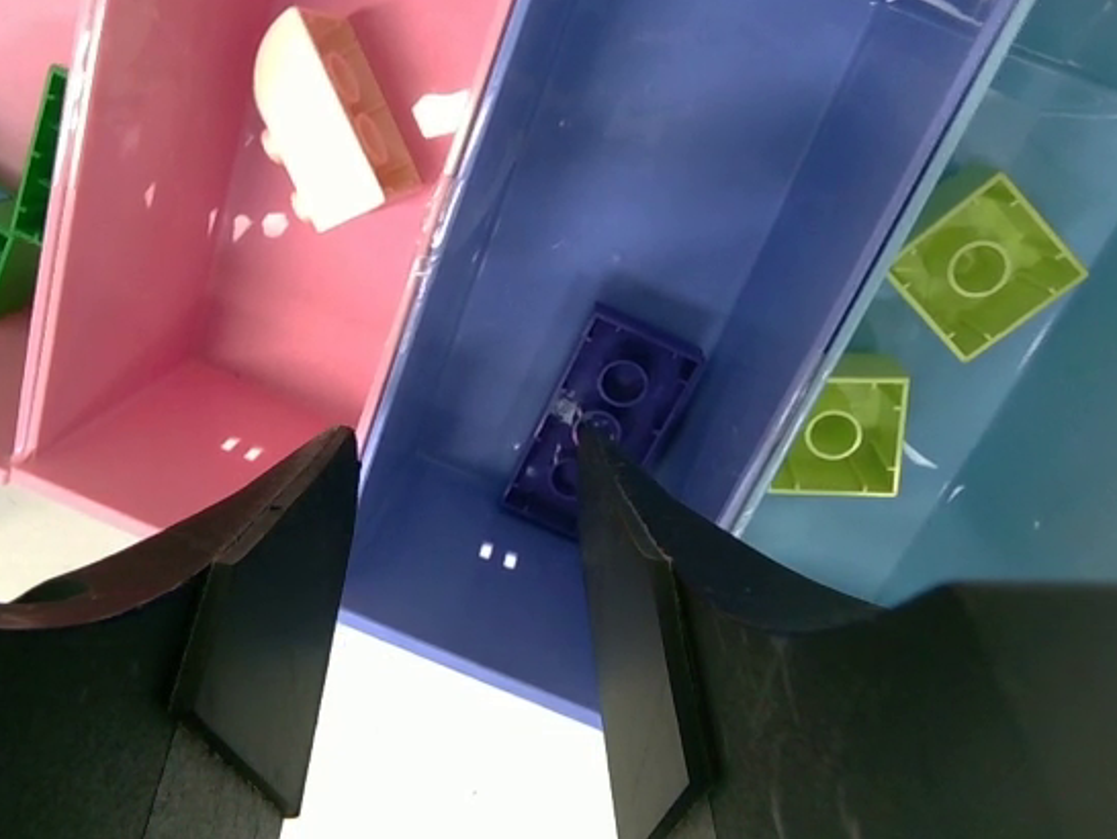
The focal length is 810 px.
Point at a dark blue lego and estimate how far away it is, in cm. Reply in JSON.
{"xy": [629, 381], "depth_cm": 21.5}
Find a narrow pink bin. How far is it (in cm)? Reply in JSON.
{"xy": [205, 330], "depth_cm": 24.0}
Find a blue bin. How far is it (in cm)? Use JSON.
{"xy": [747, 41], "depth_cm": 19.3}
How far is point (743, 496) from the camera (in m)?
0.15
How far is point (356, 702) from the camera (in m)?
0.28
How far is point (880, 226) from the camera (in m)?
0.14
